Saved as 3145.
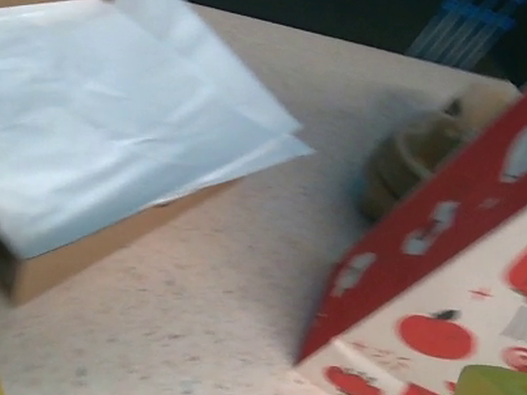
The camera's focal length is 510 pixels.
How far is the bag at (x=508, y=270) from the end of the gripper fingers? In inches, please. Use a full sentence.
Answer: Measured from the fingertips, the bag at (x=508, y=270) is 7.2 in away.
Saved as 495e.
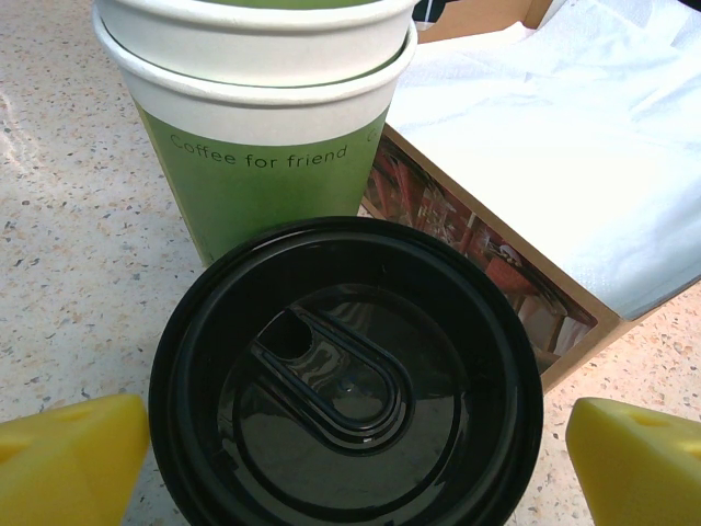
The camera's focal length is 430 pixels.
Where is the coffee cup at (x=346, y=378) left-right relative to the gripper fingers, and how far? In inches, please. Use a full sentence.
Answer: The lateral shift required before the jaws line up with the coffee cup at (x=346, y=378) is 0.1 in to the left.
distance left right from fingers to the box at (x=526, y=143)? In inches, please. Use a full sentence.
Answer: Laterally, the box at (x=526, y=143) lies away from the gripper tips by 3.5 in to the right.
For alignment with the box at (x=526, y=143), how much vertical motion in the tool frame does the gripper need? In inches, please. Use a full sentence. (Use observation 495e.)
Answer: Seen from the wrist camera, the box at (x=526, y=143) sits off the gripper axis vertically, at 1.1 in up.
